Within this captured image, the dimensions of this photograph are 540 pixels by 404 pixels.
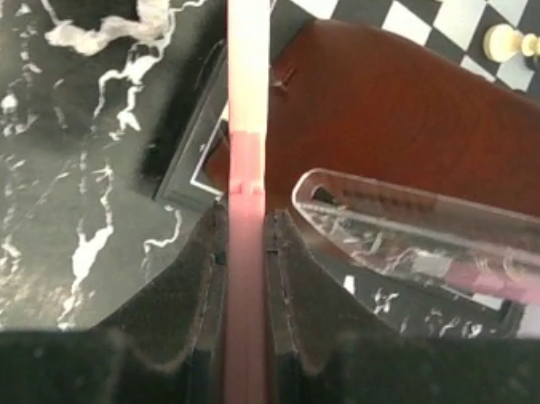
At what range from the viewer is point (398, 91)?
25.7 centimetres

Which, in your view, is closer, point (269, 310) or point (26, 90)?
point (269, 310)

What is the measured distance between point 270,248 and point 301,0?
0.234 meters

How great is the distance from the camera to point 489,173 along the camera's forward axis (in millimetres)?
216

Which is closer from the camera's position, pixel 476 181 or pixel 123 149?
pixel 476 181

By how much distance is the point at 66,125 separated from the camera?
11.52 inches

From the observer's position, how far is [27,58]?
275mm

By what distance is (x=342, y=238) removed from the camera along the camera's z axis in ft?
0.942

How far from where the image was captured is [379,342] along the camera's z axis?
3.4 cm

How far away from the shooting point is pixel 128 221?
324 mm

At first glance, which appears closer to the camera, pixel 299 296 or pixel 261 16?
pixel 299 296

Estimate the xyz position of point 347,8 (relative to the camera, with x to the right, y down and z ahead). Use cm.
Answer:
(4.3, -10.6, 33.8)

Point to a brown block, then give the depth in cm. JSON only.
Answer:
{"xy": [462, 118], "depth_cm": 23.2}

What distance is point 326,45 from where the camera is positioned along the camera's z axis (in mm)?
303

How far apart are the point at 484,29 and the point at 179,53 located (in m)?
0.208

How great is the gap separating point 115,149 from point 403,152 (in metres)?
0.145

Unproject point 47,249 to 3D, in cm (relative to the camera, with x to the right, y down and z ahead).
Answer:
(-10.8, 2.3, 30.5)

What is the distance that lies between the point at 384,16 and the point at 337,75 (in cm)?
9.0

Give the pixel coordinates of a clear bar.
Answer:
[494,246]
